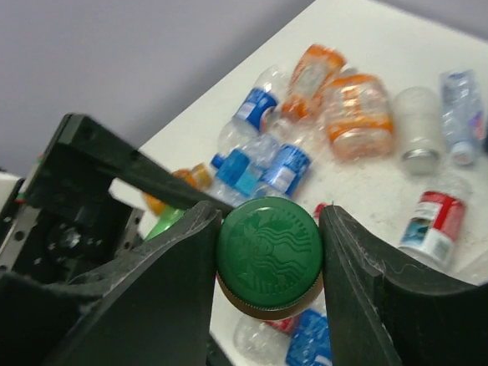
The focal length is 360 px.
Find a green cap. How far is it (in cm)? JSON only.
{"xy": [270, 245], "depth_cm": 11.9}
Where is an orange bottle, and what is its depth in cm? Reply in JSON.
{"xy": [322, 61], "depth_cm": 70.6}
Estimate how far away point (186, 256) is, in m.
0.095
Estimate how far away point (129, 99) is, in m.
0.742
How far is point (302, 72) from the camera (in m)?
0.692
